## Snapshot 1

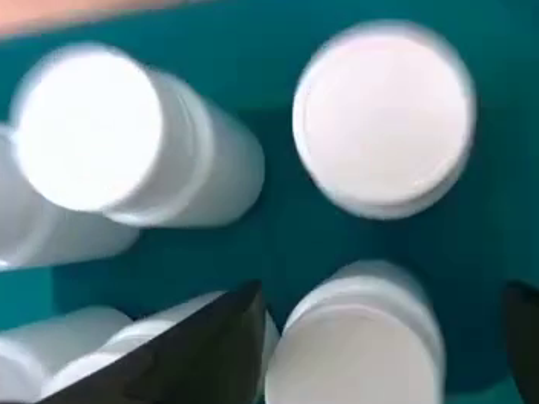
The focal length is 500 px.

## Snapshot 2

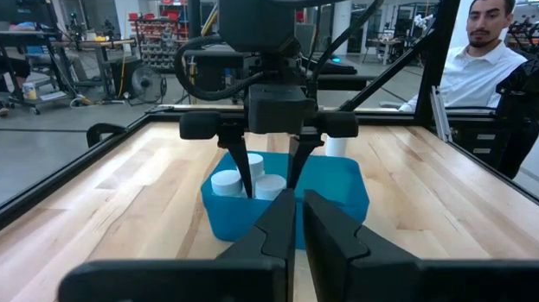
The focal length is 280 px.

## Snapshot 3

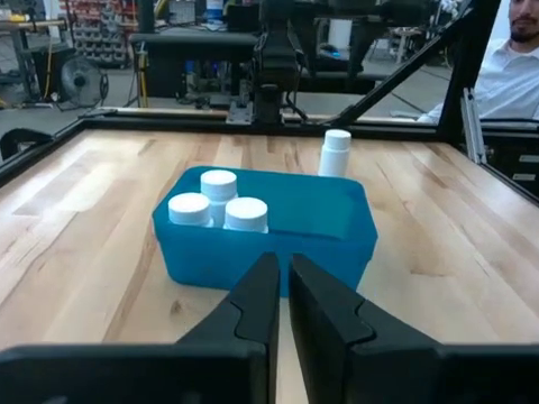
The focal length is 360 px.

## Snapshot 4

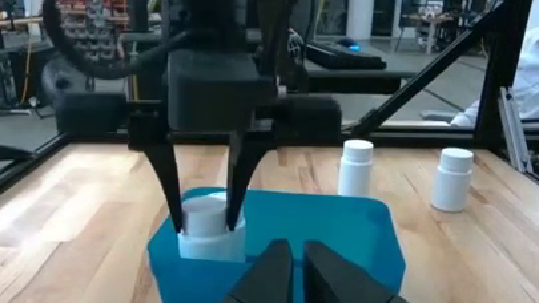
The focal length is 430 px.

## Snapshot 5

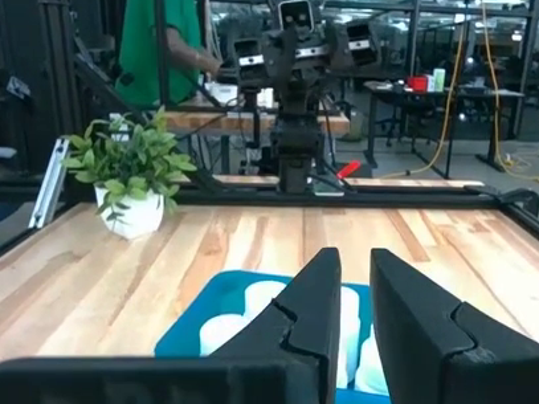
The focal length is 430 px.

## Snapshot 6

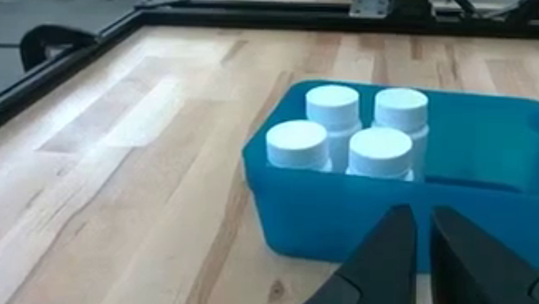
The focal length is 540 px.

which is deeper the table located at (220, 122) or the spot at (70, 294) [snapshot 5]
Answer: The table located at (220, 122) sits farther back.
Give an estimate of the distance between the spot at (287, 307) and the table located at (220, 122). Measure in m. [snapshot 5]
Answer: Looks like 1.67 metres.
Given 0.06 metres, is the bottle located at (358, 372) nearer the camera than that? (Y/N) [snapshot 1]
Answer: N.
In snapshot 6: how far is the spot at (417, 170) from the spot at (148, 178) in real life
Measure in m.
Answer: approx 0.22 metres
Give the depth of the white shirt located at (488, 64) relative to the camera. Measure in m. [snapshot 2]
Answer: The camera is 1.07 metres from the white shirt located at (488, 64).
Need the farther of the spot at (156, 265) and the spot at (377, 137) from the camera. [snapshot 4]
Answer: The spot at (377, 137) is the more distant one.
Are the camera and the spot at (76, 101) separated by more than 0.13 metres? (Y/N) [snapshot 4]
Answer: Y.
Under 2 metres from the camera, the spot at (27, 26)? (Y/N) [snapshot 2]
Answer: N.
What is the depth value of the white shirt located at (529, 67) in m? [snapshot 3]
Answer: Roughly 1.11 metres from the viewpoint.
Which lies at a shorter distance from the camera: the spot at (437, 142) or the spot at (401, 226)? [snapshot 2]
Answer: That's the spot at (401, 226).
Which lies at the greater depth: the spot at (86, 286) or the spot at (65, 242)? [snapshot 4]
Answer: The spot at (65, 242).
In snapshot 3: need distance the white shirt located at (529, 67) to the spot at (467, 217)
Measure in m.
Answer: Somewhere around 0.89 metres.
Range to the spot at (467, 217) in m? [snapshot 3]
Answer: Somewhere near 0.50 metres.
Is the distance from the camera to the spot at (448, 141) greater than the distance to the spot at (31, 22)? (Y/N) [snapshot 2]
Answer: N.
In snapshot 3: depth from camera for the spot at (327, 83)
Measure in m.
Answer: Looks like 1.13 metres.
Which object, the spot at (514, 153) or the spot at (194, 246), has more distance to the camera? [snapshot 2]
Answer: The spot at (514, 153) is the more distant one.
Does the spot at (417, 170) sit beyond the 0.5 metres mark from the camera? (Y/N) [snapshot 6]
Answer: N.
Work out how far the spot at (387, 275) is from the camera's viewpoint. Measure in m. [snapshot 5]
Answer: About 0.09 metres.
